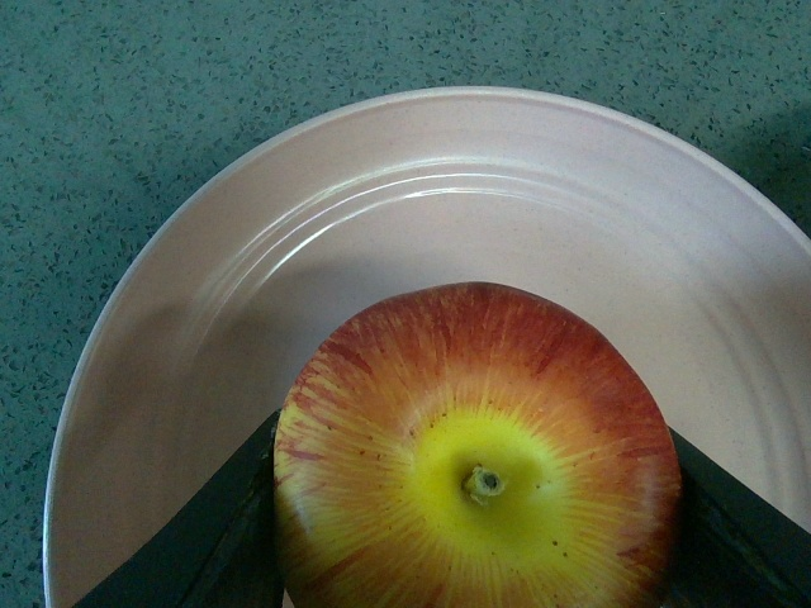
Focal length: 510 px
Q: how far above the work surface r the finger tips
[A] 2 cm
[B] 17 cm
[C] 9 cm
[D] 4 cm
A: [D] 4 cm
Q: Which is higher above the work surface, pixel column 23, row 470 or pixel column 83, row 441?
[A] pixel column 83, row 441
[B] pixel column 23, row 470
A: [A] pixel column 83, row 441
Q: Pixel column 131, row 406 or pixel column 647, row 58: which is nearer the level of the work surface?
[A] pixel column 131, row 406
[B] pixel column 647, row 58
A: [B] pixel column 647, row 58
